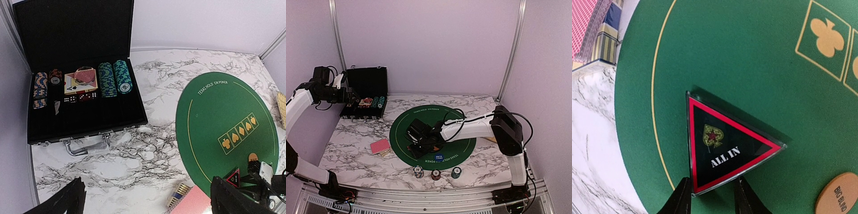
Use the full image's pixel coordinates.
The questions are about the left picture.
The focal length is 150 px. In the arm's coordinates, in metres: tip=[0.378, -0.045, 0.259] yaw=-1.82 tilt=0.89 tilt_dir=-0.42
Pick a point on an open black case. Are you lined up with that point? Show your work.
Open black case: at (84, 120)
Where the gripper would land if lowered straight down: (125, 180)
Gap right in the picture ≈ -0.104 m
Gap up in the picture ≈ 0.132 m
Picture right, in the arm's axes = (cos(yaw), sin(yaw)) = (cos(-1.82), sin(-1.82)) = (-0.247, -0.969)
Picture up, in the arm's axes = (-sin(yaw), cos(yaw)) = (0.969, -0.247)
Move = gap right · picture right + gap up · picture up = -0.104 · (-0.247, -0.969) + 0.132 · (0.969, -0.247) = (0.154, 0.068) m
Goal = tip + move = (0.378, -0.045) + (0.154, 0.068) = (0.532, 0.023) m
Length of the move = √(0.154² + 0.068²) = 0.168 m
Lined up (within 0.02 m)? 0.168 ≥ 0.02, so no
